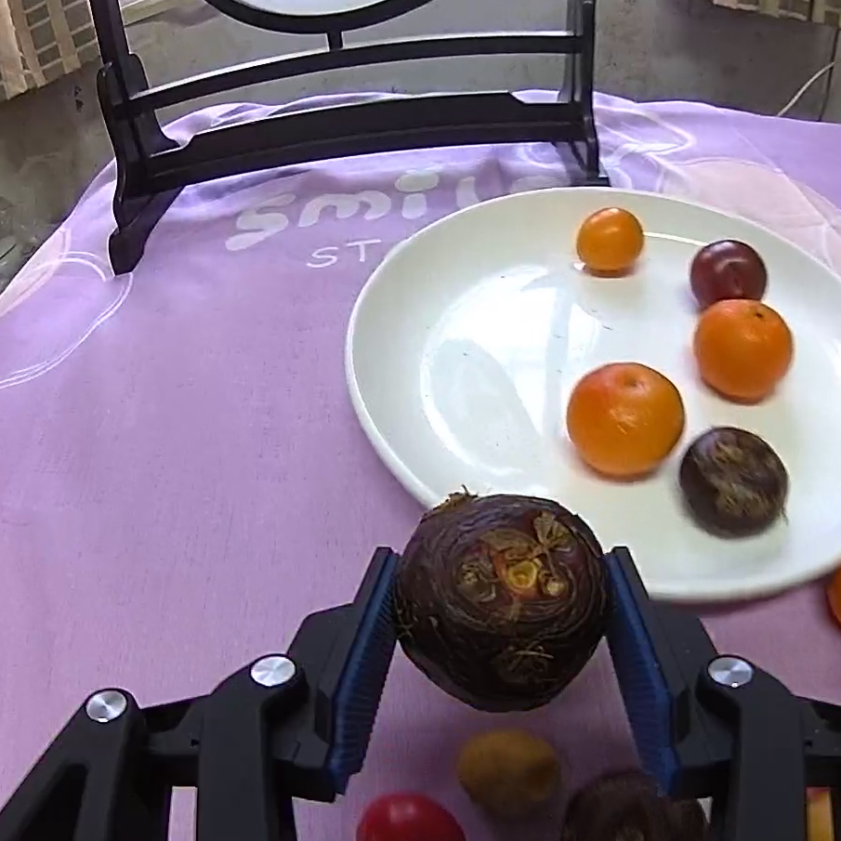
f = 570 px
Query: If a sensor reports each object's distance from the lens in meters, which reading would be higher, the dark brown fruit @ column 499, row 589 or the orange @ column 624, row 417? Format: JSON
Result: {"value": "the orange"}
Query: Would swinging the camera right bring the orange @ column 624, row 417 closer to the middle of the image? Format: JSON
Result: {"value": "yes"}
Query: Leaving out the nearer of the dark brown fruit @ column 499, row 589 and the orange @ column 624, row 417 to the camera, is the dark brown fruit @ column 499, row 589 the one left? Format: JSON
Result: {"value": "no"}
Query: Would a small pan to the right move the orange @ column 624, row 417 closer to the edge of the picture? Format: JSON
Result: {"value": "no"}
